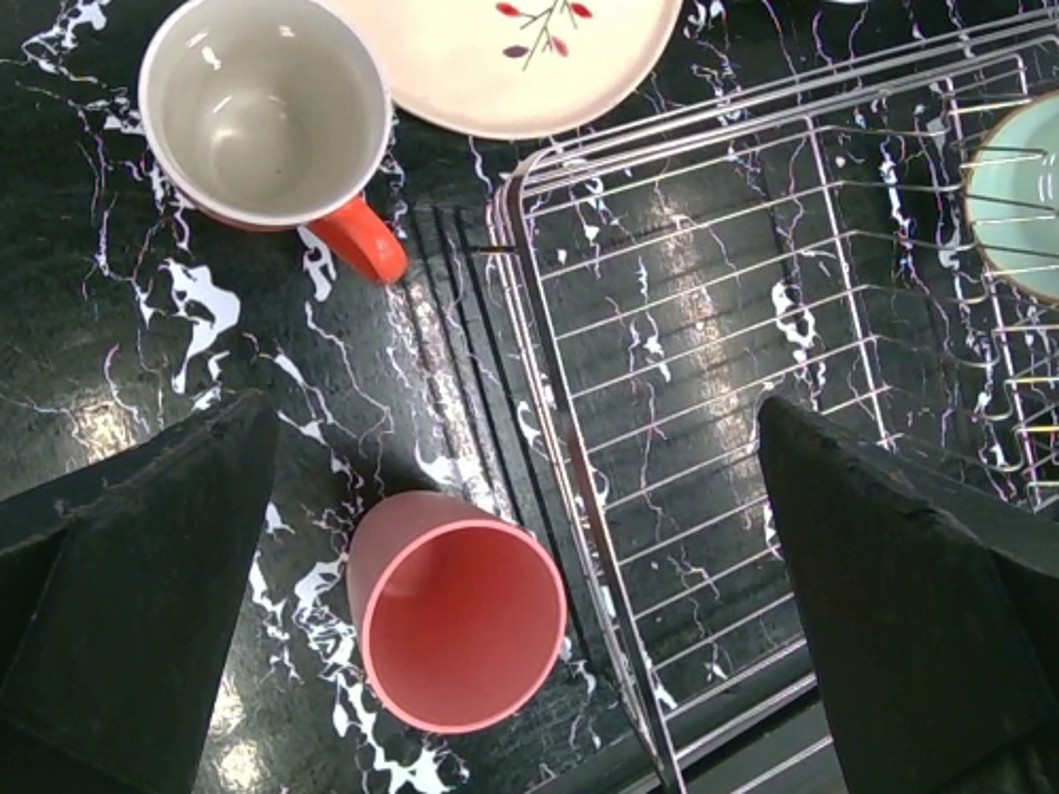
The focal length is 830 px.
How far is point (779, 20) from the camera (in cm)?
47.5
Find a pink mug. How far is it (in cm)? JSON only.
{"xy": [463, 612], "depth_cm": 36.5}
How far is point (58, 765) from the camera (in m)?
0.08
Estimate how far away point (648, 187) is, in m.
0.45
